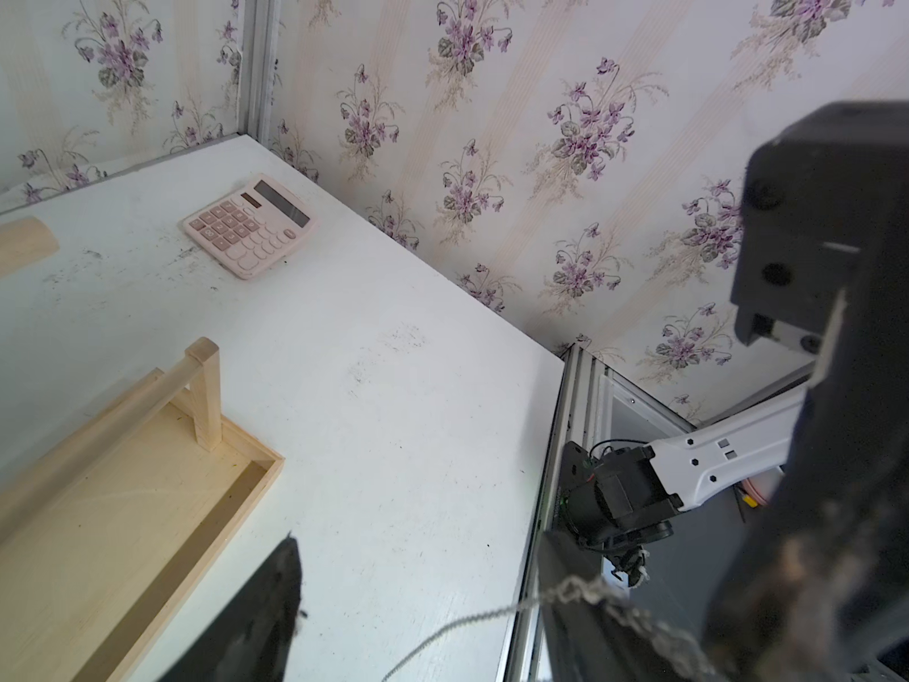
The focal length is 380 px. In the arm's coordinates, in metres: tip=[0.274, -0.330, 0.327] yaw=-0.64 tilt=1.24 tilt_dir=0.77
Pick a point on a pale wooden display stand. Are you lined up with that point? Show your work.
Pale wooden display stand: at (49, 593)
Where the gripper would land, going straight down: (271, 659)
Gap right in the picture ≈ -0.166 m
Gap up in the picture ≈ 0.032 m
Picture right, in the arm's axes = (cos(yaw), sin(yaw)) = (cos(-0.64), sin(-0.64)) = (0.802, -0.597)
Picture up, in the arm's axes = (-sin(yaw), cos(yaw)) = (0.597, 0.802)
Move = gap right · picture right + gap up · picture up = -0.166 · (0.802, -0.597) + 0.032 · (0.597, 0.802) = (-0.114, 0.125) m
New position = tip + move = (0.274, -0.330) + (-0.114, 0.125) = (0.160, -0.205) m
Distance to move = √((-0.114)² + 0.125²) = 0.169 m
Lined up (within 0.02 m)? 0.169 ≥ 0.02, so no
